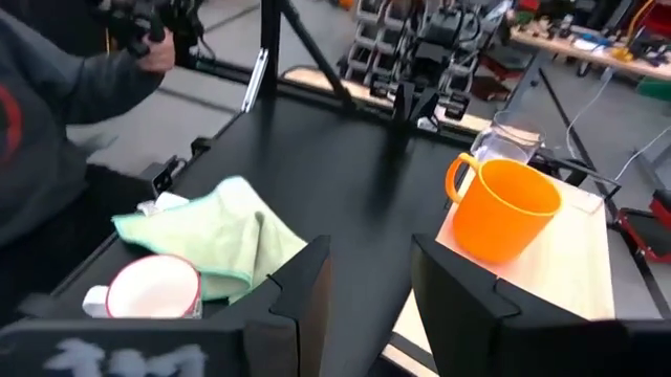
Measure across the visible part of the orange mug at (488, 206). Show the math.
True size ≈ 11.7 cm
Edges: (457, 246), (524, 163)
Size in the image = √((524 − 457)² + (246 − 163)²) = 107 px
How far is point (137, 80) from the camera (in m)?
0.763
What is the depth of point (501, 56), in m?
2.678
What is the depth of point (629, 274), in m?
1.803
